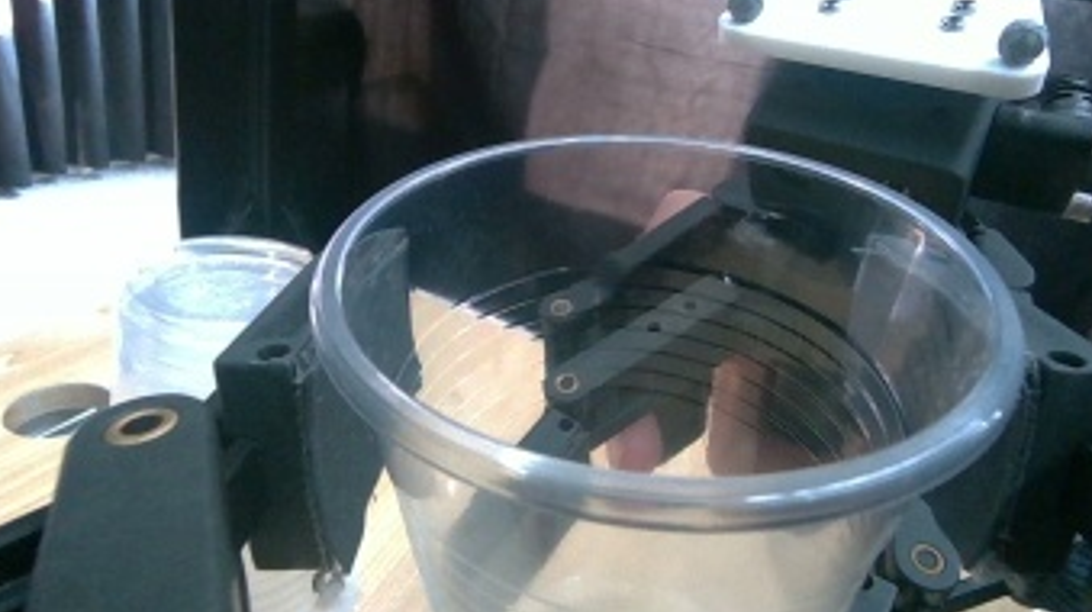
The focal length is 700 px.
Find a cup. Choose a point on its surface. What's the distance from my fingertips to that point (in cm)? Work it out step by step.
Where the fingertips would meet: at (626, 305), depth ~ 11.4 cm
Cup: at (697, 362), depth ~ 14.4 cm
Ahead = object depth - fingertip depth = 14.4 - 11.4 = 3.0 cm
Right of the fingertips ~ 1.7 cm
Down from the fingertips ~ 1.4 cm
Total distance = sqrt(ahead**2 + right**2 + down**2) = sqrt(3.0**2 + 1.7**2 + 1.4**2) = 3.7 cm
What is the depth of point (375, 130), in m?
1.53
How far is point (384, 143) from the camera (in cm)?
153.2
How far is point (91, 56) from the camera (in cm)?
201.5
